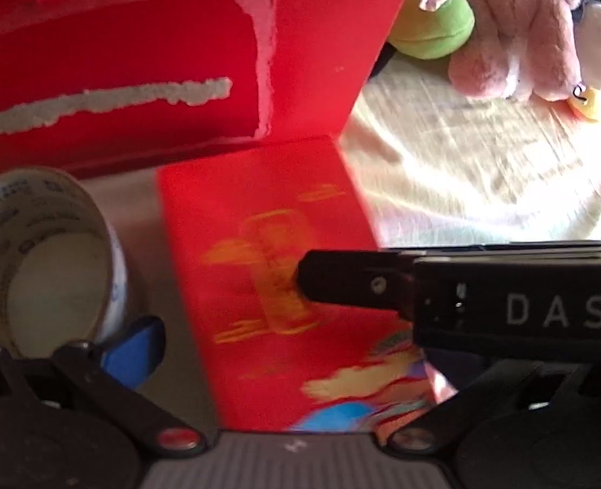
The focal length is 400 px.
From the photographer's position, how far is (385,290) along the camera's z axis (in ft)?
0.388

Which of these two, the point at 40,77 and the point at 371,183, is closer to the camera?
the point at 40,77

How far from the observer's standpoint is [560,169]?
261 mm

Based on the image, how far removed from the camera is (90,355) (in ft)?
0.305

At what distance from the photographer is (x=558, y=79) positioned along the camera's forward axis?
19.4 centimetres

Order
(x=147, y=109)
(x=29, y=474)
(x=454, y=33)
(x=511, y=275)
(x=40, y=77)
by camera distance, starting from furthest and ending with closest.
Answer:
1. (x=454, y=33)
2. (x=147, y=109)
3. (x=40, y=77)
4. (x=511, y=275)
5. (x=29, y=474)

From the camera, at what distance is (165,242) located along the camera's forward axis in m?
0.188

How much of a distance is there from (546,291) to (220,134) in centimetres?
16.4

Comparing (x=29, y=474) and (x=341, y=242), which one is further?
(x=341, y=242)

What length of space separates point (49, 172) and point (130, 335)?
0.068m

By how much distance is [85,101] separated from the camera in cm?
13.9

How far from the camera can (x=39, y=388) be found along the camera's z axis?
7.8cm

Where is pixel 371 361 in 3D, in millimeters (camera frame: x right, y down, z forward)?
(26, 43, 143)

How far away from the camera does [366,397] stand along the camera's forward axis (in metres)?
0.139

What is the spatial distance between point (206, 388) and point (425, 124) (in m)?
0.205

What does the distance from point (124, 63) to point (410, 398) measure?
0.165 m

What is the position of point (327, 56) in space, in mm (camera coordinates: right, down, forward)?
(11, -79, 157)

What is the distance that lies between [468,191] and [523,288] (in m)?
0.182

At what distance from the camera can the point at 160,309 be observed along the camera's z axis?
17.8 cm

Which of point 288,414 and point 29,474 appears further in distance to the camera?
point 288,414

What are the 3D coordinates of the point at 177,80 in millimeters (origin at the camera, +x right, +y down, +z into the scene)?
(-49, -65, 146)

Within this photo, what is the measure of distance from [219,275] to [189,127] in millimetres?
77

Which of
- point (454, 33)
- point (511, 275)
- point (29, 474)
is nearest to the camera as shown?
point (29, 474)
